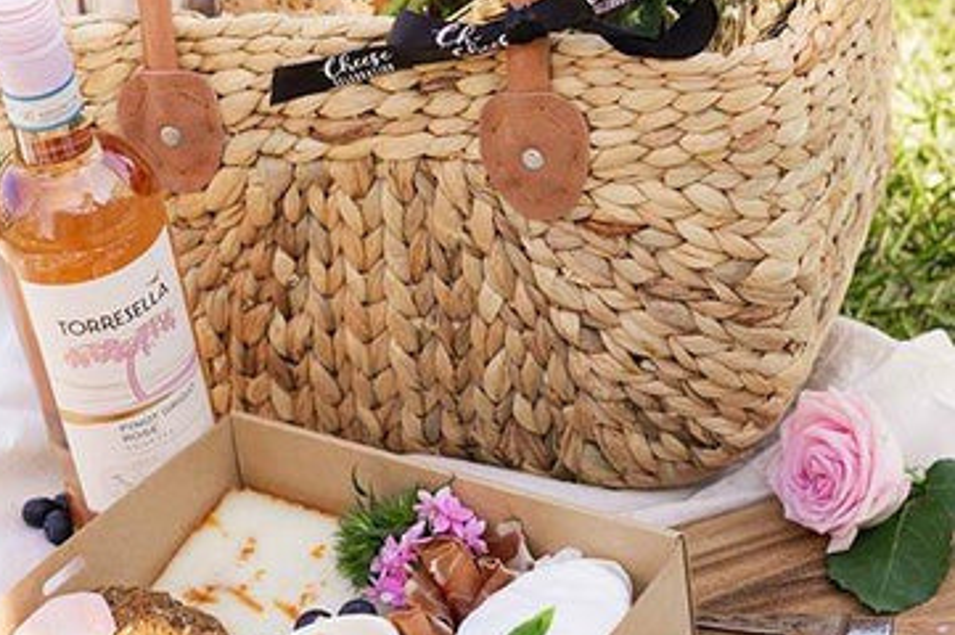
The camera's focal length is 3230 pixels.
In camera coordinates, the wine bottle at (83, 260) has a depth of 5.2 ft.
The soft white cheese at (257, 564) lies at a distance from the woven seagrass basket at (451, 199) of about 0.7 ft.
